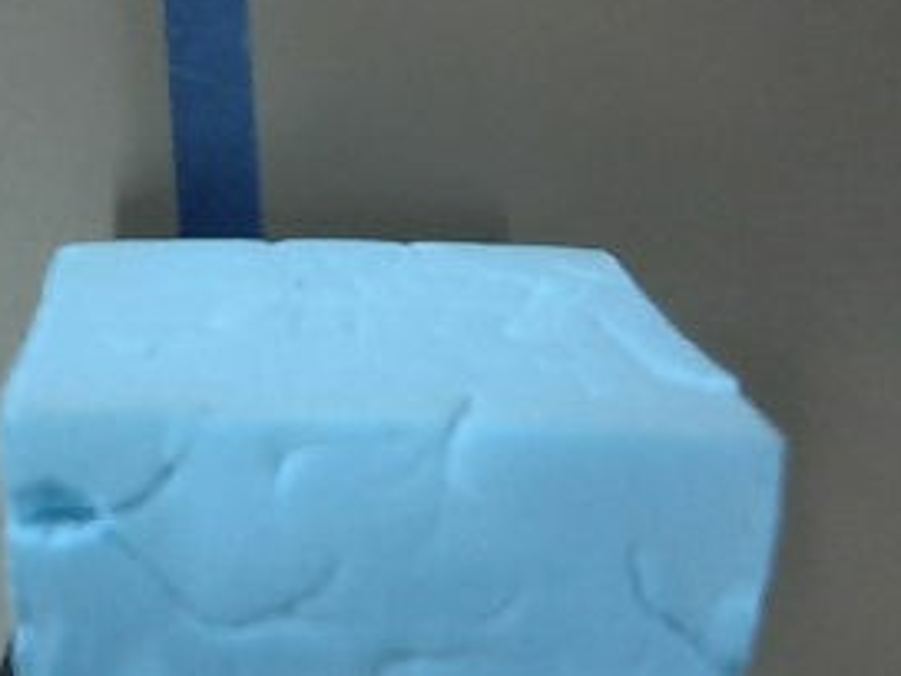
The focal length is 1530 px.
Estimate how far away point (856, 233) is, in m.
0.178
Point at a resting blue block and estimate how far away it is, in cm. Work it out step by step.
Position in the image: (395, 531)
Edges: (14, 586), (763, 586)
Span in pixels = 763 - 14 = 749 px
True span: about 5.7 cm
Distance from the camera = focal length * true span / span in pixels = 1530 * 5.7 / 749 = 11.6 cm
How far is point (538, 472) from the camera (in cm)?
11.5
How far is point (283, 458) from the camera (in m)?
0.115
